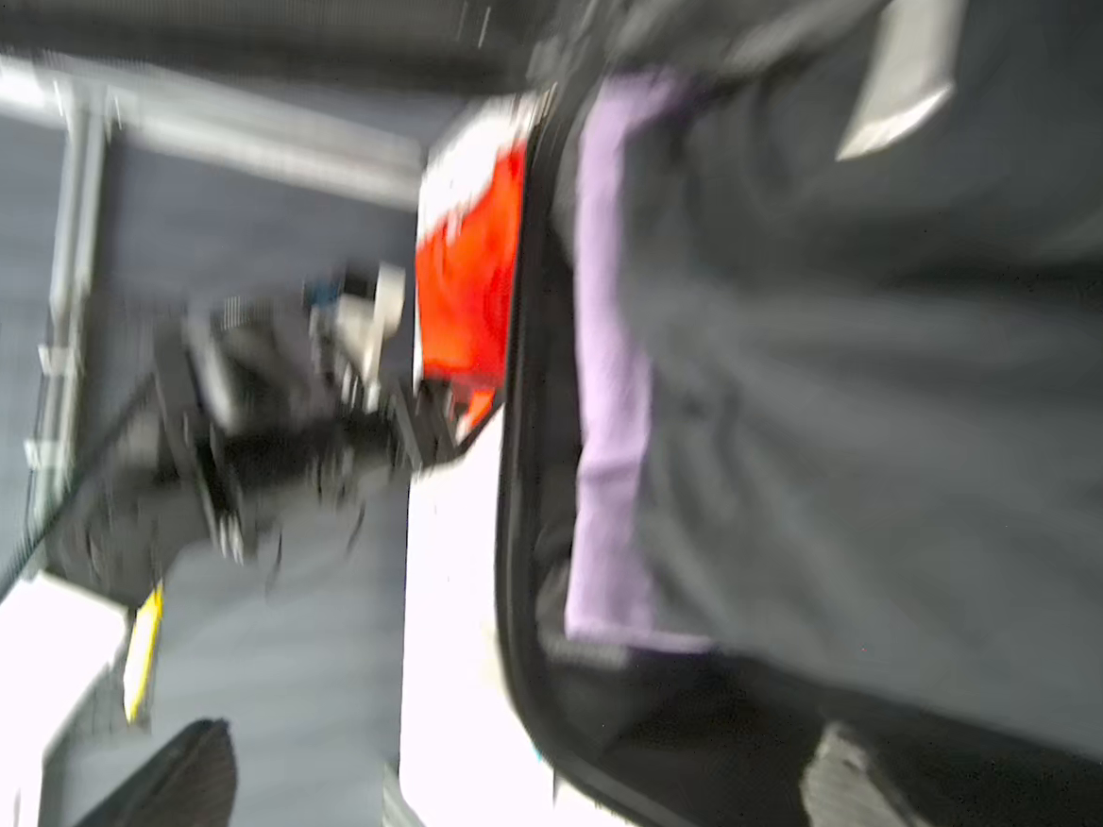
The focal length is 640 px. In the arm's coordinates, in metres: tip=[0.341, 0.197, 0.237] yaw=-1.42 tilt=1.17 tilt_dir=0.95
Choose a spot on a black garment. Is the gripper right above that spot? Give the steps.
Black garment: pixel (1058, 454)
Spot straight below the gripper: (997, 666)
Gap right in the image: about 0.026 m
Gap up in the image: about 0.049 m
Image right, in the arm's axes = (cos(yaw), sin(yaw)) = (cos(-1.42), sin(-1.42)) = (0.150, -0.989)
Image up, in the arm's axes = (-sin(yaw), cos(yaw)) = (0.989, 0.150)
Move = gap right * image right + gap up * image up = 0.026 * (0.150, -0.989) + 0.049 * (0.989, 0.150) = (0.052, -0.018) m
New position = tip + move = (0.341, 0.197) + (0.052, -0.018) = (0.393, 0.179) m
Distance to move = sqrt(0.052^2 + (-0.018)^2) = 0.055 m
Lined up (within 0.02 m)? 0.055 >= 0.02, so no
